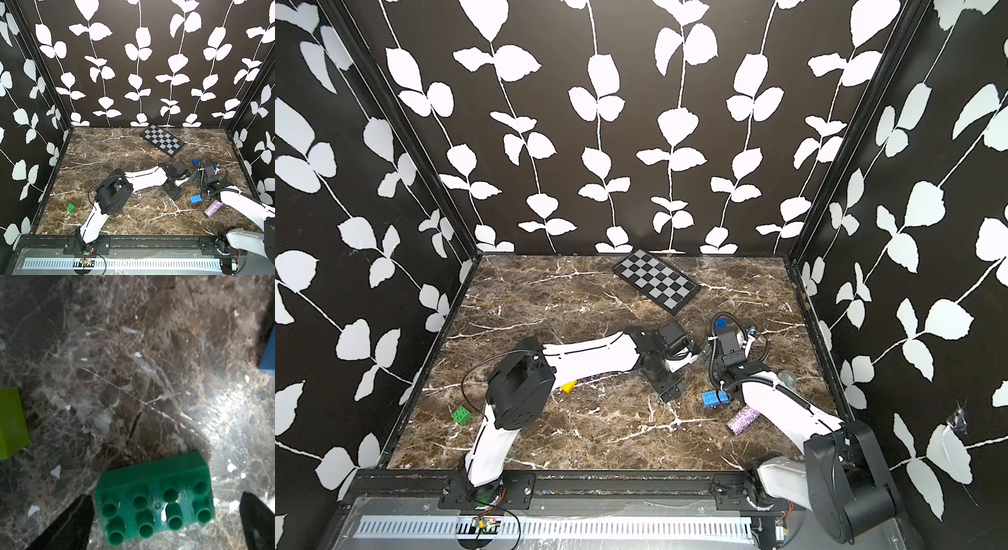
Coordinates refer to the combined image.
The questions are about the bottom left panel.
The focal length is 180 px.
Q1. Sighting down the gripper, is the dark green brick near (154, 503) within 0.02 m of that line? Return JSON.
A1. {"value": true}

